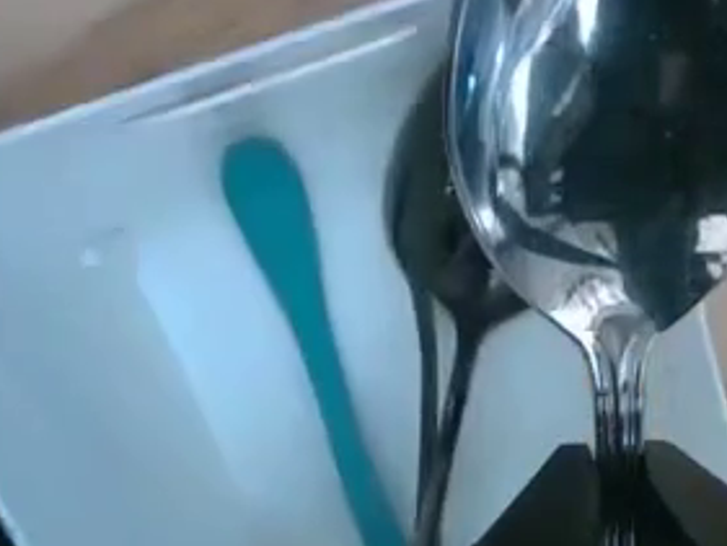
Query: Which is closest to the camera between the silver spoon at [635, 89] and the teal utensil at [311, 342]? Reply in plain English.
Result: Of the silver spoon at [635, 89] and the teal utensil at [311, 342], the shallower in depth is the silver spoon.
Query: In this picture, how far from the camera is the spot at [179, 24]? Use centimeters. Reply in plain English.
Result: Looking through the camera, the spot at [179, 24] is about 21.9 cm away.
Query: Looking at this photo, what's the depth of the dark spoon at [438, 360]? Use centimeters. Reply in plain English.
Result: The photo places the dark spoon at [438, 360] at a depth of 22.7 cm.
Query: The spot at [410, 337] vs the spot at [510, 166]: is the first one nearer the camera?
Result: no
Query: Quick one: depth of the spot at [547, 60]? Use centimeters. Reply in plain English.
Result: In camera coordinates, the spot at [547, 60] has a depth of 9.0 cm.
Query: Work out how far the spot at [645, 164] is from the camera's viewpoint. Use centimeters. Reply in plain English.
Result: The depth of the spot at [645, 164] is 9.0 cm.
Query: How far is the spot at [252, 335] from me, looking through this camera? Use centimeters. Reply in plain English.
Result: In this image, the depth of the spot at [252, 335] is roughly 23.0 cm.
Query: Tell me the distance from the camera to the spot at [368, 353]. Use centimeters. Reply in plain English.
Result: Measured from the camera, the spot at [368, 353] is 22.9 cm away.
